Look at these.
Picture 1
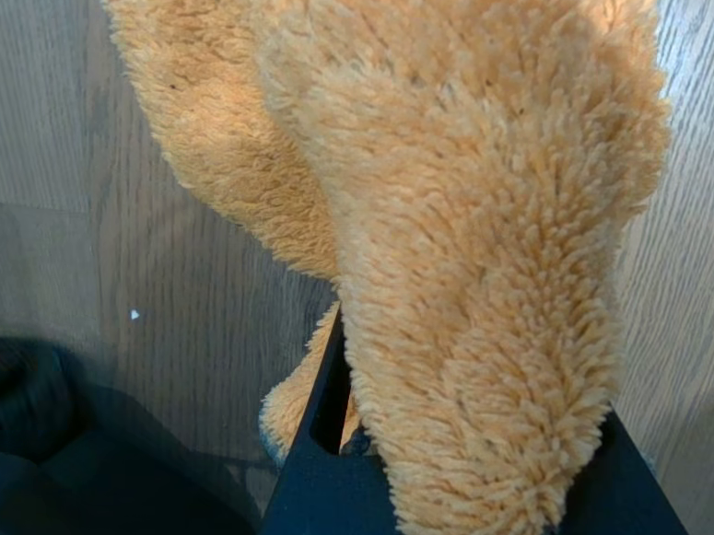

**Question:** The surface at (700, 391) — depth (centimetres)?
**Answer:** 44.3

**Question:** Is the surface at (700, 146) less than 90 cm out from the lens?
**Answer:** Yes.

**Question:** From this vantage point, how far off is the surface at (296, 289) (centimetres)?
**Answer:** 45.6

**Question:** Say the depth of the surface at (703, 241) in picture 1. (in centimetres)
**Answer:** 40.3

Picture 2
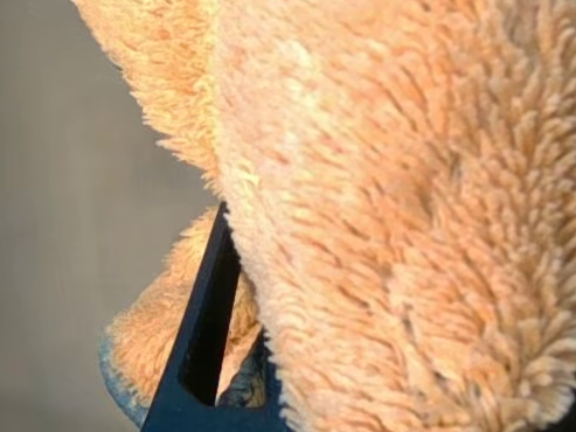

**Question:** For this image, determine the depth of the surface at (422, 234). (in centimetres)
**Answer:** 6.6

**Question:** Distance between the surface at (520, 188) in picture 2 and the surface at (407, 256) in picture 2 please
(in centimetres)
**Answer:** 1.2

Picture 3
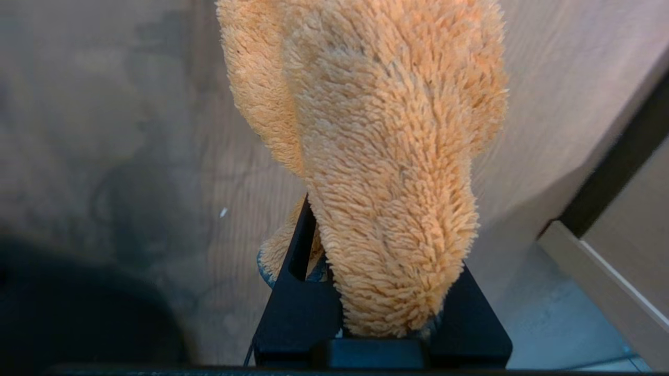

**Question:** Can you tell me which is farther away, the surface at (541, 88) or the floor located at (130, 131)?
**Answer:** surface at (541, 88)

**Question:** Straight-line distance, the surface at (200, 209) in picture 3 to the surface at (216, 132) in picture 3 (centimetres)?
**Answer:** 11.1

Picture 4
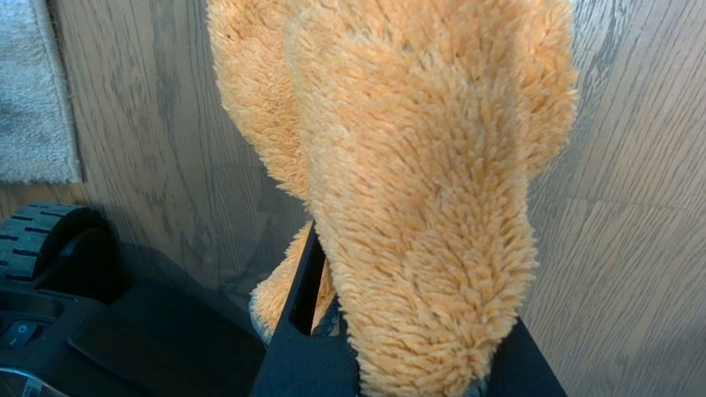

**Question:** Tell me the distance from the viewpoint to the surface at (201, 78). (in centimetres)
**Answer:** 42.3

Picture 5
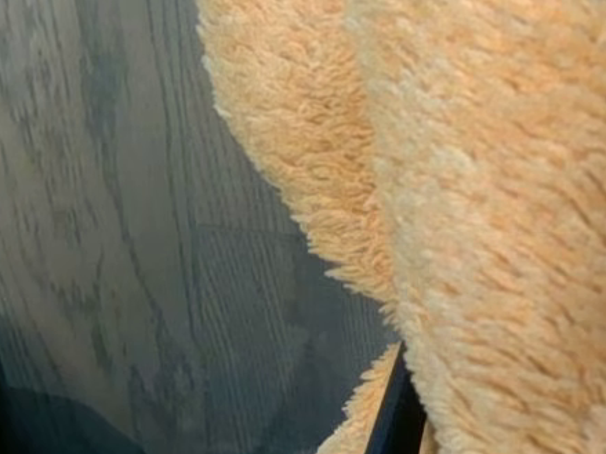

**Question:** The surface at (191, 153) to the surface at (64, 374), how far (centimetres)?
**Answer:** 16.4

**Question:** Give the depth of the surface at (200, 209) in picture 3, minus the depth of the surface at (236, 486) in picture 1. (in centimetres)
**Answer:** -11.3

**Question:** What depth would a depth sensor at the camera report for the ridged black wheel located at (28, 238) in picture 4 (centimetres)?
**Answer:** 40.3

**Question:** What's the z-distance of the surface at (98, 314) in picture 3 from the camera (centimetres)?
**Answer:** 43.6

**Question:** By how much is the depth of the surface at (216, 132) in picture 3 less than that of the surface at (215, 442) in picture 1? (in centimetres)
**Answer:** 15.6

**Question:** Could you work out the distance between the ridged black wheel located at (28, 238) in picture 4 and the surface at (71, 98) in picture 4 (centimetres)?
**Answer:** 14.7

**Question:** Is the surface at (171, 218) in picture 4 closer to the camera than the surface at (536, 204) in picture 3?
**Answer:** Yes.

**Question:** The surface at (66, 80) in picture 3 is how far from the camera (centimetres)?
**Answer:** 30.3

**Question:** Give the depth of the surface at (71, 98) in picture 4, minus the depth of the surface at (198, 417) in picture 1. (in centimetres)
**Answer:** -7.2

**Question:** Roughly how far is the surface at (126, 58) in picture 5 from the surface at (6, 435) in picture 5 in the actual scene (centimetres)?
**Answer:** 25.3

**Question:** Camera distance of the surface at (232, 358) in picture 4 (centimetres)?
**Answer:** 49.6

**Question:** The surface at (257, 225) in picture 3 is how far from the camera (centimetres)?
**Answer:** 45.4

